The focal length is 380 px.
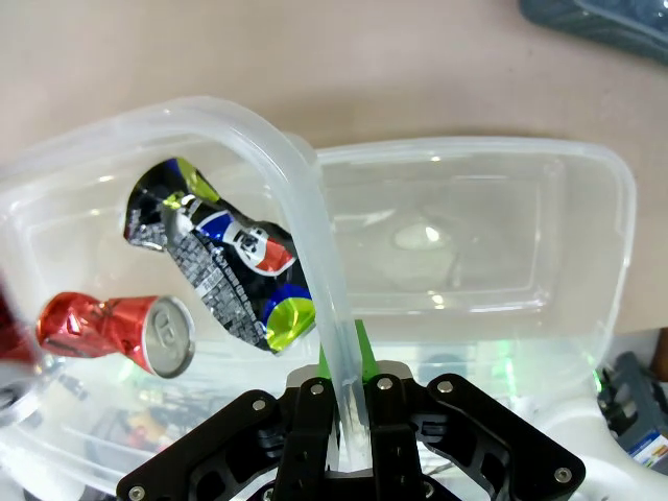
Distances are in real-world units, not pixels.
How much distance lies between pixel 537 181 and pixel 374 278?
7.21 inches

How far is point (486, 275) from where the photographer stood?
35.1 cm

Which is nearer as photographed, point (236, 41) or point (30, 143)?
point (236, 41)

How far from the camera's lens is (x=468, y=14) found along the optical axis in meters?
0.25

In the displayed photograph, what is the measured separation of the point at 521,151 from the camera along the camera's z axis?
295mm

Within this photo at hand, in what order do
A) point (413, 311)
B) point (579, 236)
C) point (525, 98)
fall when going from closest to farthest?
point (525, 98), point (579, 236), point (413, 311)

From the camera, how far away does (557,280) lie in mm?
338

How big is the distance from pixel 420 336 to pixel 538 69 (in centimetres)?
29.0

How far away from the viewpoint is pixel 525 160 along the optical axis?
0.30 m

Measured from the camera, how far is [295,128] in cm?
32.6

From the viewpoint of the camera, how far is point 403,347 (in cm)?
40.5

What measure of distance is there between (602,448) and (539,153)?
1.095 ft

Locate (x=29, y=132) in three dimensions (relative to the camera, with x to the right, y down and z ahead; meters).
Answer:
(-0.422, -0.175, 0.380)

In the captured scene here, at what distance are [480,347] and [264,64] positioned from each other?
1.180ft

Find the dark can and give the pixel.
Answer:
(224,252)

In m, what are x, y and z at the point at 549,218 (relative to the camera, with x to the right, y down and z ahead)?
(0.201, -0.037, 0.314)

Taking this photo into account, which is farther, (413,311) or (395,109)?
(413,311)

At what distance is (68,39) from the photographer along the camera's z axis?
31.6cm
